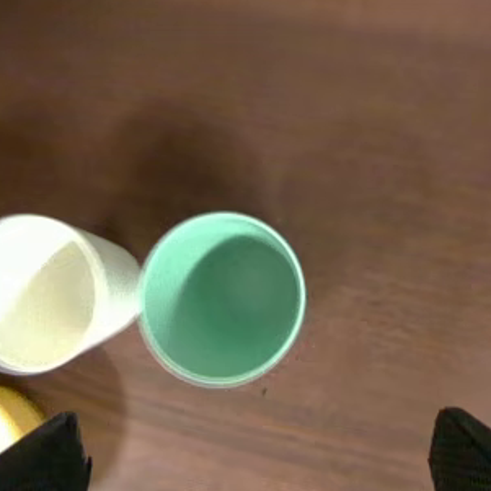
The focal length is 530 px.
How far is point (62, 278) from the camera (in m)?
0.313
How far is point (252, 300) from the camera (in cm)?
31.9
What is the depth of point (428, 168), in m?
0.306
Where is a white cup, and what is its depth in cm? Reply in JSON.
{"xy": [43, 292], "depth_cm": 30.8}
